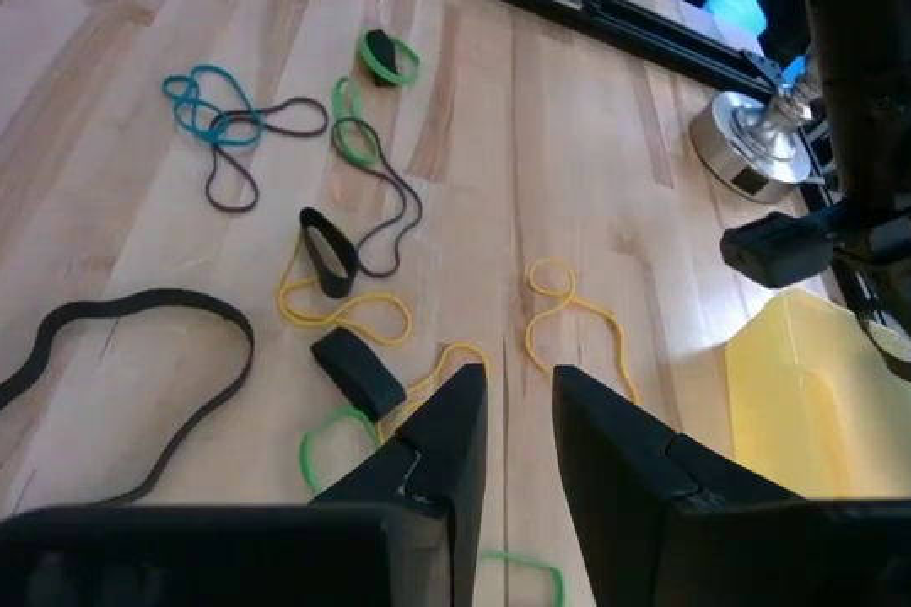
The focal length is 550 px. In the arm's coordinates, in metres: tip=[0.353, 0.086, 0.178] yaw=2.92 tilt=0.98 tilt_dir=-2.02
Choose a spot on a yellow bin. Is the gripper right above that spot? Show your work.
Yellow bin: pixel (837, 424)
Going straight down, the gripper lands at: (374, 551)
Offset right in the picture ~ 0.354 m
Offset up in the picture ~ 0.112 m
Picture right, in the arm's axes = (cos(yaw), sin(yaw)) = (cos(2.92), sin(2.92)) = (-0.976, 0.220)
Picture up, in the arm's axes = (-sin(yaw), cos(yaw)) = (-0.220, -0.976)
Move = offset right * picture right + offset up * picture up = 0.354 * (-0.976, 0.220) + 0.112 * (-0.220, -0.976) = (-0.370, -0.031) m
Target = tip + move = (0.353, 0.086) + (-0.370, -0.031) = (-0.017, 0.055) m
Distance to move = sqrt((-0.370)**2 + (-0.031)**2) = 0.371 m
Lined up (within 0.02 m)? 0.371 >= 0.02, so no
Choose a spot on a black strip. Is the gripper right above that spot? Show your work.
Black strip: pixel (334, 280)
Going straight down, the gripper lands at: (374, 551)
Offset right in the picture ~ -0.040 m
Offset up in the picture ~ 0.136 m
Picture right, in the arm's axes = (cos(yaw), sin(yaw)) = (cos(2.92), sin(2.92)) = (-0.976, 0.220)
Picture up, in the arm's axes = (-sin(yaw), cos(yaw)) = (-0.220, -0.976)
Move = offset right * picture right + offset up * picture up = -0.040 * (-0.976, 0.220) + 0.136 * (-0.220, -0.976) = (0.009, -0.142) m
Target = tip + move = (0.353, 0.086) + (0.009, -0.142) = (0.362, -0.056) m
Distance to move = sqrt(0.009**2 + (-0.142)**2) = 0.142 m
Lined up (within 0.02 m)? 0.142 >= 0.02, so no
